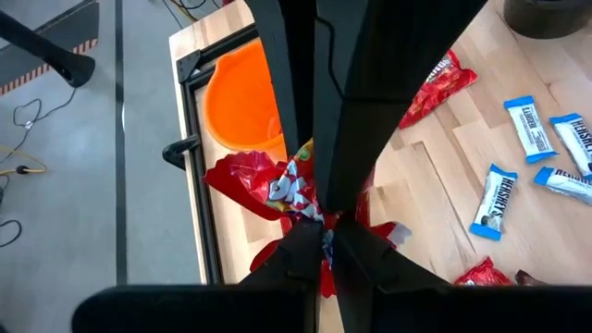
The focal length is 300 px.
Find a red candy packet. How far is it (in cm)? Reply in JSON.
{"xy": [449, 79], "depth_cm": 44.0}
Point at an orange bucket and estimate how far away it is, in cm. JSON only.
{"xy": [243, 125], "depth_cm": 48.2}
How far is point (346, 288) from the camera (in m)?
0.079
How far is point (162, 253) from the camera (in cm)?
155.1
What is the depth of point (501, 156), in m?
0.400
